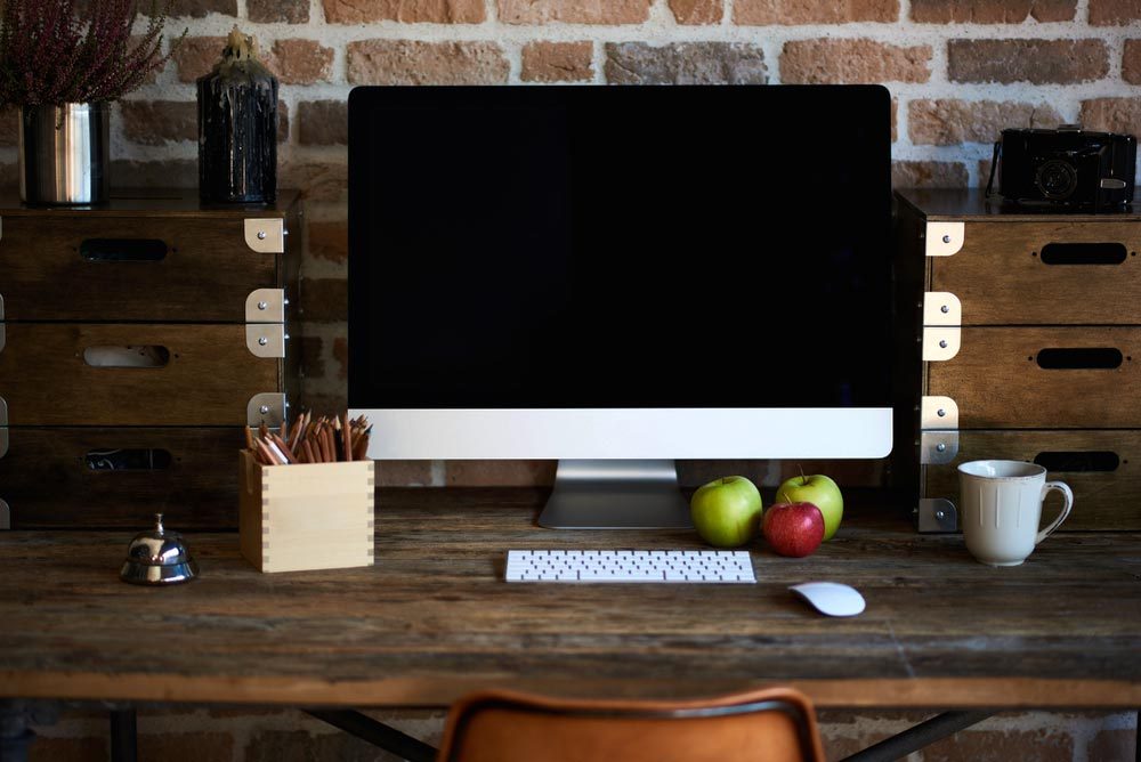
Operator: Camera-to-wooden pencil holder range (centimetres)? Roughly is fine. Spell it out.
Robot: Two hundred seventeen centimetres.
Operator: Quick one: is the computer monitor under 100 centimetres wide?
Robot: Yep.
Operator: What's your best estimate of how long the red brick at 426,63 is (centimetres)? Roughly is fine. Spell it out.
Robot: Twenty-one centimetres.
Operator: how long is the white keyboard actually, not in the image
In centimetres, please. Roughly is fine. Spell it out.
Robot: Twenty-seven centimetres.
